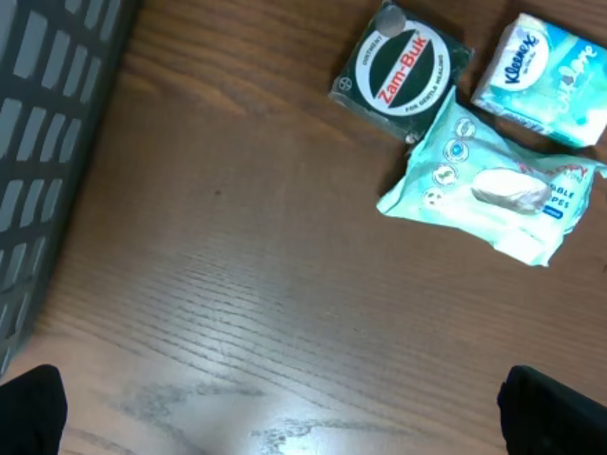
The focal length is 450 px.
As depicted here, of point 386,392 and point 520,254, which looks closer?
point 520,254

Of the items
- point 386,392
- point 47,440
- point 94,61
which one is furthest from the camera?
point 386,392

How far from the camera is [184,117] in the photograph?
0.297 metres

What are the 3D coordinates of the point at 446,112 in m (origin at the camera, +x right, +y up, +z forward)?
(0.085, 0.069, 0.276)

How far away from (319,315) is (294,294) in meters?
0.022

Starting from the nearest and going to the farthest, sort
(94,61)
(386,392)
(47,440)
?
(47,440) < (94,61) < (386,392)

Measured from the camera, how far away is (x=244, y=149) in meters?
0.299

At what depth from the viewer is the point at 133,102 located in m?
0.296

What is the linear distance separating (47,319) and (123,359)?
61 mm

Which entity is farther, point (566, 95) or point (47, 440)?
point (566, 95)

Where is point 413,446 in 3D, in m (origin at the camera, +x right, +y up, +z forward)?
(0.076, -0.153, 0.313)

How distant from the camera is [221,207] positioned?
0.989 feet

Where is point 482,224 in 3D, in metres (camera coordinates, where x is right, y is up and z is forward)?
(0.109, 0.002, 0.282)

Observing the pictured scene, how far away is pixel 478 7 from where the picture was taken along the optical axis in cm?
29.3

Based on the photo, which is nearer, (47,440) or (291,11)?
(47,440)

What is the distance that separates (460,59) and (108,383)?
1.040ft

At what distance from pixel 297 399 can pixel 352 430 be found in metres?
0.045

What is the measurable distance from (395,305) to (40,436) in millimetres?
249

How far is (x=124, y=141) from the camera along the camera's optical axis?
298 millimetres

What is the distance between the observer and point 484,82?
0.274 meters

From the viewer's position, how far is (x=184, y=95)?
0.972 ft

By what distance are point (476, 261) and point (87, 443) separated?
30.4cm

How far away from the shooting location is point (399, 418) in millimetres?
312
